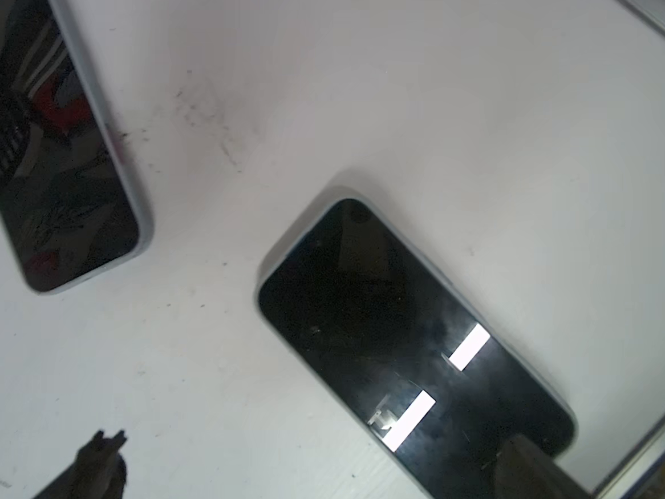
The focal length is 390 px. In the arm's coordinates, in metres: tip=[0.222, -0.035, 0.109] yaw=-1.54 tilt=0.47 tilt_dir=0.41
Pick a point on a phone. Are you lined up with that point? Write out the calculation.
Phone: pixel (27, 98)
Where the gripper would land: (343, 345)
Offset right in the picture ≈ -0.162 m
Offset up in the picture ≈ 0.114 m
Picture right, in the arm's axes = (cos(yaw), sin(yaw)) = (cos(-1.54), sin(-1.54)) = (0.031, -1.000)
Picture up, in the arm's axes = (-sin(yaw), cos(yaw)) = (1.000, 0.031)
Move = offset right · picture right + offset up · picture up = -0.162 · (0.031, -1.000) + 0.114 · (1.000, 0.031) = (0.109, 0.166) m
New position = tip + move = (0.222, -0.035) + (0.109, 0.166) = (0.331, 0.131) m
Length of the move = √(0.109² + 0.166²) = 0.199 m
Lined up (within 0.02 m)? 0.199 ≥ 0.02, so no
